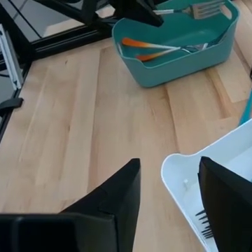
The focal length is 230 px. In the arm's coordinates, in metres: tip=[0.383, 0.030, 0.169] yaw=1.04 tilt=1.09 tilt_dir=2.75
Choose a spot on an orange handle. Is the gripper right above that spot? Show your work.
Orange handle: at (141, 43)
Where the gripper would land: (204, 249)
Error right in the image ≈ -0.063 m
Error up in the image ≈ 0.361 m
Image right, in the arm's axes = (cos(yaw), sin(yaw)) = (cos(1.04), sin(1.04)) = (0.506, 0.862)
Image up, in the arm's axes = (-sin(yaw), cos(yaw)) = (-0.862, 0.506)
Move = error right * image right + error up * image up = -0.063 * (0.506, 0.862) + 0.361 * (-0.862, 0.506) = (-0.343, 0.128) m
Goal = tip + move = (0.383, 0.030) + (-0.343, 0.128) = (0.040, 0.158) m
Distance to move = sqrt((-0.343)^2 + 0.128^2) = 0.366 m
Lined up (within 0.02 m)? 0.366 >= 0.02, so no
